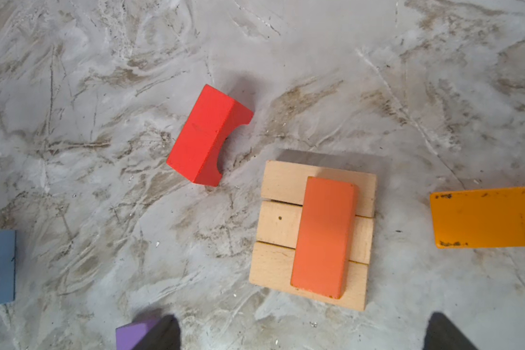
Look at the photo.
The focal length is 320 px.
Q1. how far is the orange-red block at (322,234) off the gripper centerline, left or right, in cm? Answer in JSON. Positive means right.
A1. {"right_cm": 1.3}

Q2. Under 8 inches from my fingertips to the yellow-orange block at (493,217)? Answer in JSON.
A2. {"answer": true}

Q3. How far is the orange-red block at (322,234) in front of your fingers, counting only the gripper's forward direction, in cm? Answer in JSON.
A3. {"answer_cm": 8.2}

